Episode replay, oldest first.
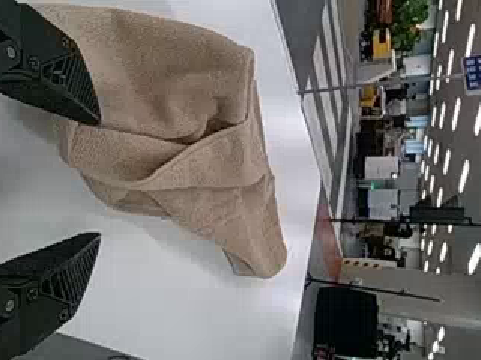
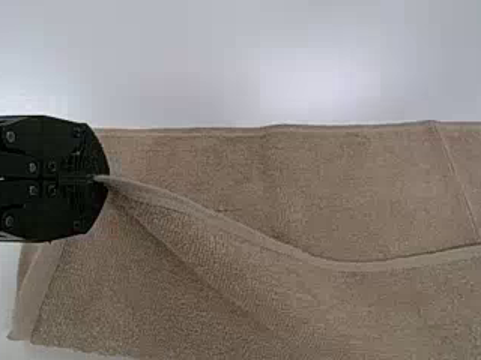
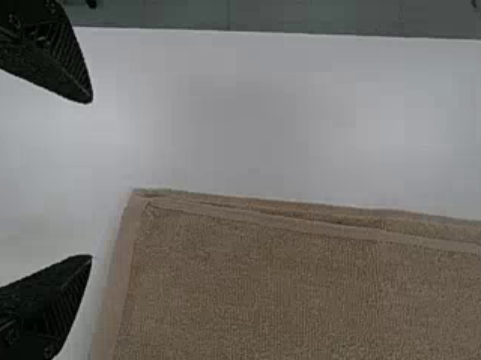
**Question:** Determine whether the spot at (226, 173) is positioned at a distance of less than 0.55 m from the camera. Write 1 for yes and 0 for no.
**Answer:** 1

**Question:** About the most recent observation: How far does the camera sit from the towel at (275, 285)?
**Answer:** It's about 0.26 m away.

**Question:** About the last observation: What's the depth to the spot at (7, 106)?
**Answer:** Close to 0.30 m.

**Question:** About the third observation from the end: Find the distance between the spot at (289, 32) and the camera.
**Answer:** Close to 3.52 m.

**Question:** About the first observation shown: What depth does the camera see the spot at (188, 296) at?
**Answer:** 0.40 m.

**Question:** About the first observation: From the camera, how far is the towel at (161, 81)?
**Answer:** It's 0.27 m away.

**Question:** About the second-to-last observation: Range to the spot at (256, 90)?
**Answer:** It's roughly 0.43 m from the lens.

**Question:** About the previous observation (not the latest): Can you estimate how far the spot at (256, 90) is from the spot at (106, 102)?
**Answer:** It comes to 0.20 m.

